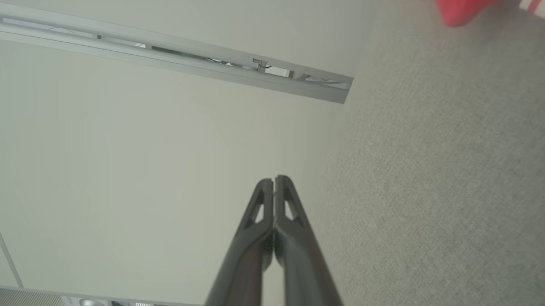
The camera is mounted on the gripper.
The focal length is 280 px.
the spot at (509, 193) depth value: 0.141 m.
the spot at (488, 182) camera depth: 0.153 m.
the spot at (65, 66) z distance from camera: 0.642 m.
